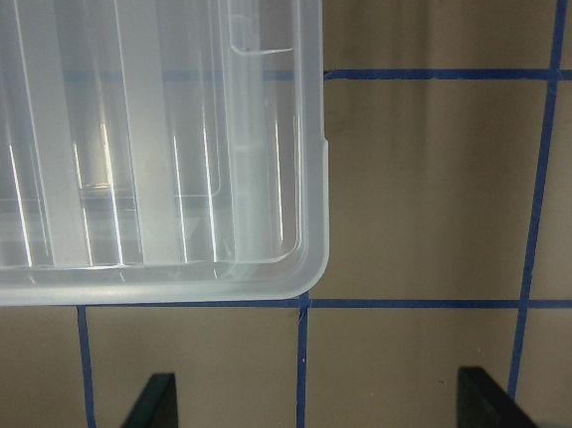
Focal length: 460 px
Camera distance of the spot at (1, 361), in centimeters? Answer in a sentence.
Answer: In this image, the depth of the spot at (1, 361) is roughly 52.3 centimeters.
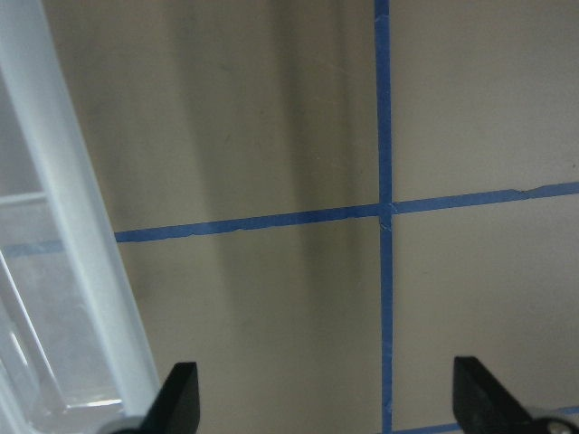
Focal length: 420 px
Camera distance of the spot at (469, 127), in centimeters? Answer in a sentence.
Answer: In this image, the depth of the spot at (469, 127) is roughly 30.9 centimeters.
